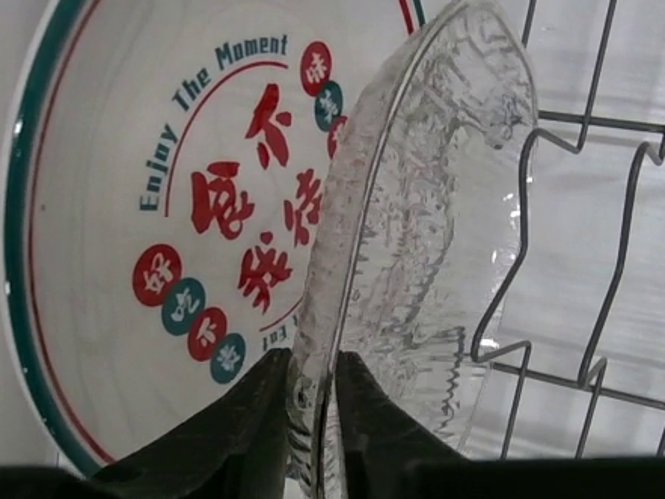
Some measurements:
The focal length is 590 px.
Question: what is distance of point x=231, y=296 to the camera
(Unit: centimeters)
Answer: Approximately 19.8cm.

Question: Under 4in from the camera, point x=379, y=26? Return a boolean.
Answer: False

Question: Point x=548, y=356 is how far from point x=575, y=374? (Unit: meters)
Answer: Approximately 0.014m.

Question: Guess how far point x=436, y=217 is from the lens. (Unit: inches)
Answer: Approximately 7.7in.

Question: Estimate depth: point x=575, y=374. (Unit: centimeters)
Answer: Approximately 26.6cm.

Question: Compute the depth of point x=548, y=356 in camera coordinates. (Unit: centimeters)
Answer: Approximately 26.9cm.

